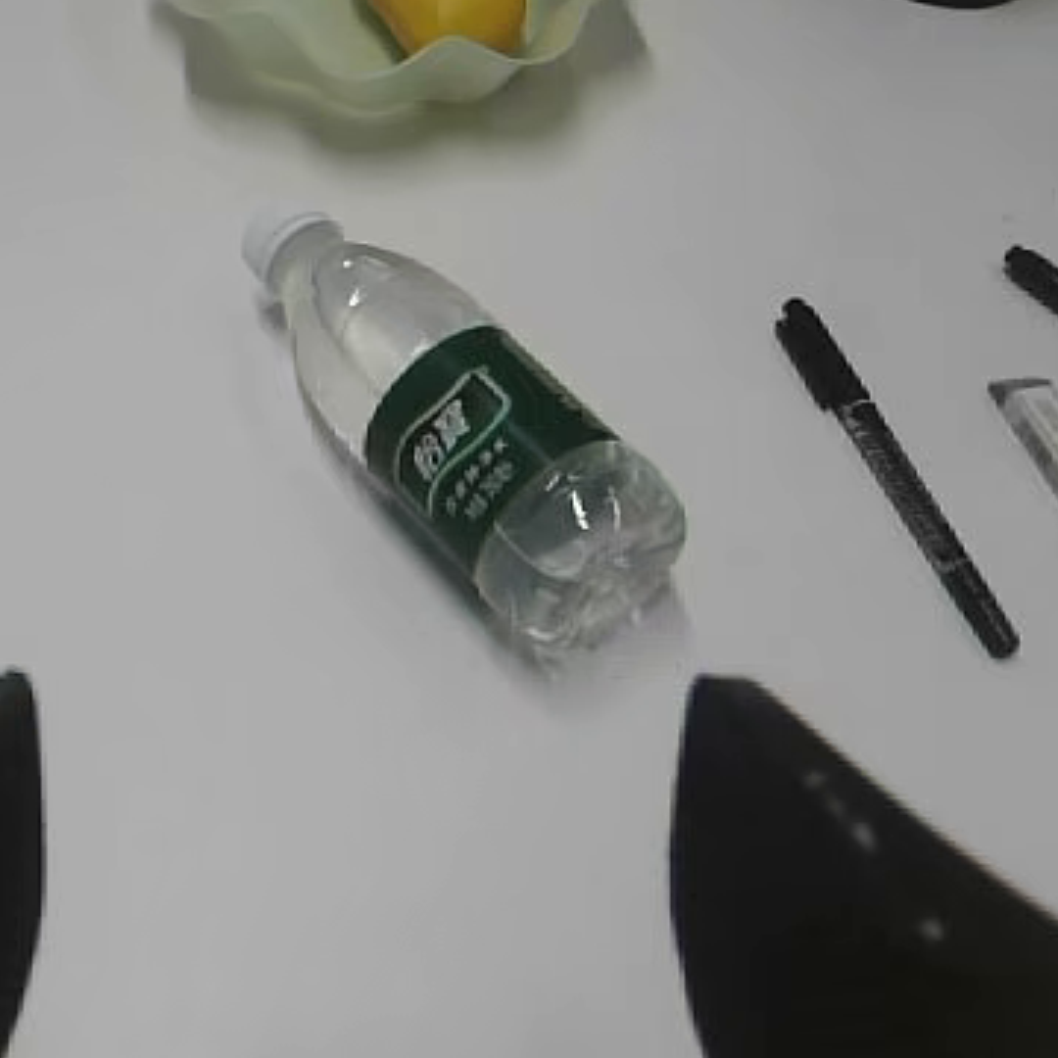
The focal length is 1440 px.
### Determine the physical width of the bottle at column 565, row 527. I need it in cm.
around 5.6 cm

